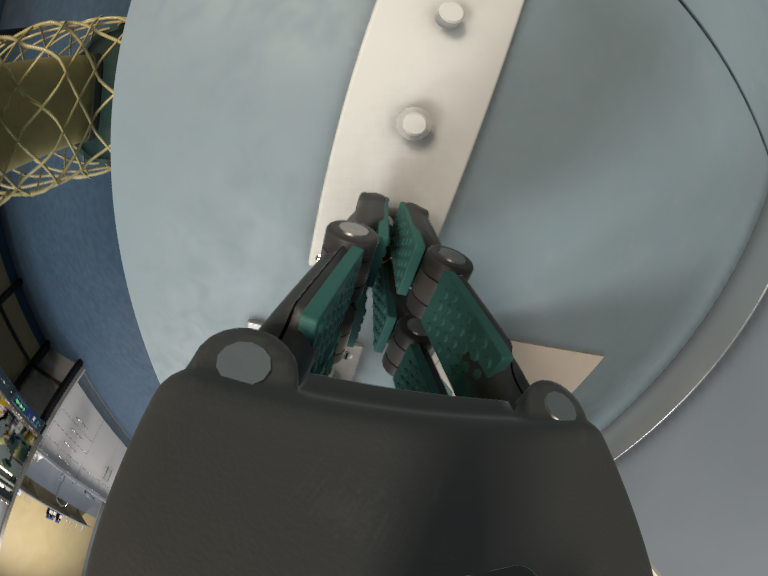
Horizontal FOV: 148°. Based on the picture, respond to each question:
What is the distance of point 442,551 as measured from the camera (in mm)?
22

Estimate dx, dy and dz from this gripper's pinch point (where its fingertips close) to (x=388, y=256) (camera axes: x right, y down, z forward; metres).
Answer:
(0.004, -0.004, 0.010)

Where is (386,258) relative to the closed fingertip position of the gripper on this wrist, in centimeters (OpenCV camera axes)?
(0.3, -0.3, 1.0)

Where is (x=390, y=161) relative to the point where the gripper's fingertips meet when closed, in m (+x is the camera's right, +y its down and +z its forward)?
(0.005, -0.054, 0.013)

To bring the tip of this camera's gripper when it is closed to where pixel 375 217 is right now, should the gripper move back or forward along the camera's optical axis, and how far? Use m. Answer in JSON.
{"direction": "back", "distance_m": 0.030}

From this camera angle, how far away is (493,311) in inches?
8.19

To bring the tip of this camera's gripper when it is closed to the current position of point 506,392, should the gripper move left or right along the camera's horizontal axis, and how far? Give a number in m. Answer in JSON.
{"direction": "right", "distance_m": 0.028}

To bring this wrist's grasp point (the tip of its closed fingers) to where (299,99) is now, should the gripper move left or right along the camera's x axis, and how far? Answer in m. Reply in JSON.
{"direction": "left", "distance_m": 0.042}

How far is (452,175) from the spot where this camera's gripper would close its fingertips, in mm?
64

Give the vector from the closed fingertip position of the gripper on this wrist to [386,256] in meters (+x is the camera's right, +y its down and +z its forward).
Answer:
(0.003, -0.004, 0.010)

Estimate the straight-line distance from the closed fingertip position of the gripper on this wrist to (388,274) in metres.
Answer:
0.007

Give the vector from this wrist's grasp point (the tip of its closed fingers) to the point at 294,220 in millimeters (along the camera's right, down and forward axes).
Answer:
(-51, -29, 38)

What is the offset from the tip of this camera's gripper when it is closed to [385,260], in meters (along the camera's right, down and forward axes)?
(0.002, -0.002, 0.011)

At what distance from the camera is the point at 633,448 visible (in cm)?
30.4

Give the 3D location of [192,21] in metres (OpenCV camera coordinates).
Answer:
(-0.107, -0.149, 0.092)

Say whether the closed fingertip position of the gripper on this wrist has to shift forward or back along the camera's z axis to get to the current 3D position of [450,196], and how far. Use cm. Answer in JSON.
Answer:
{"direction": "forward", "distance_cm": 2.4}

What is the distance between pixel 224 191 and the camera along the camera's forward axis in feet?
0.50
